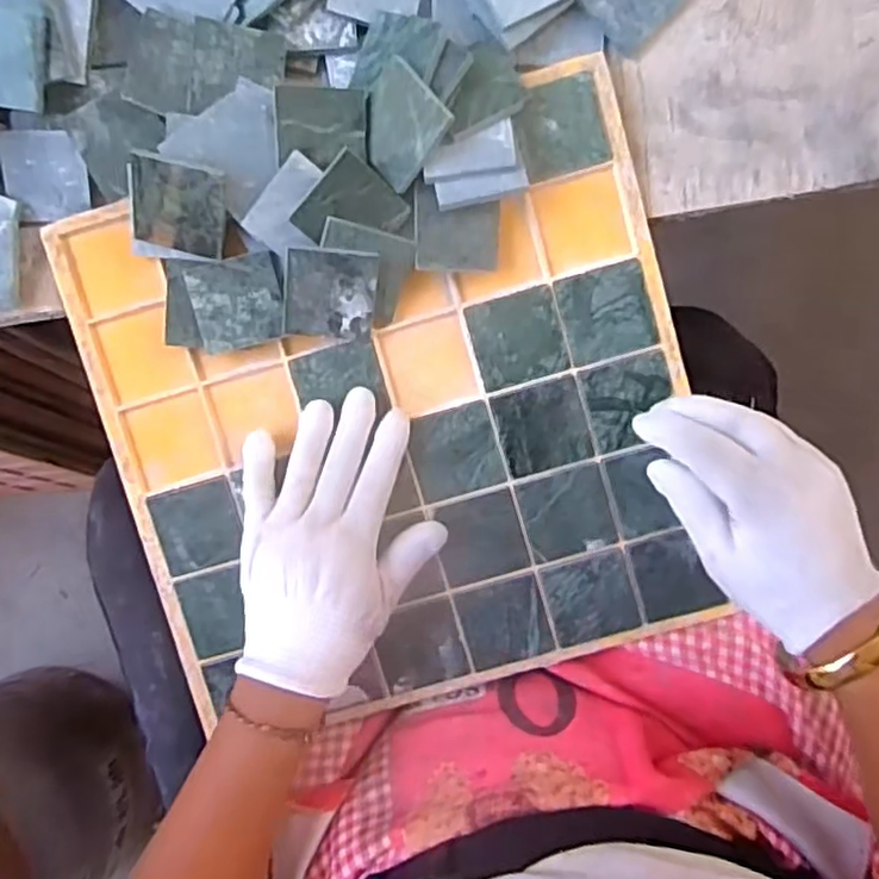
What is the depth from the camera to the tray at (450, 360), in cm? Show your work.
Edge pixels: (120, 481), (672, 316)
True span across the view ≈ 33.9 cm
Span in the image = √((672 − 120)² + (481 − 316)²) = 576 px
Focal length ≈ 750 px
Distance from the camera = focal length × true span / span in the image = 750 × 33.9 / 576 = 44.1 cm
